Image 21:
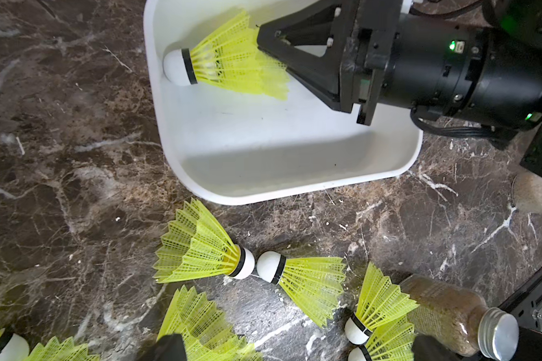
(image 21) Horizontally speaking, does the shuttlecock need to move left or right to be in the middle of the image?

left

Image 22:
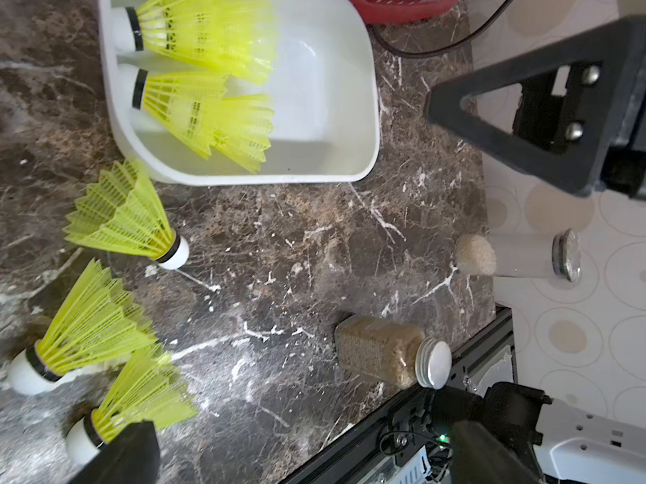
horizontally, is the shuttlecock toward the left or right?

left

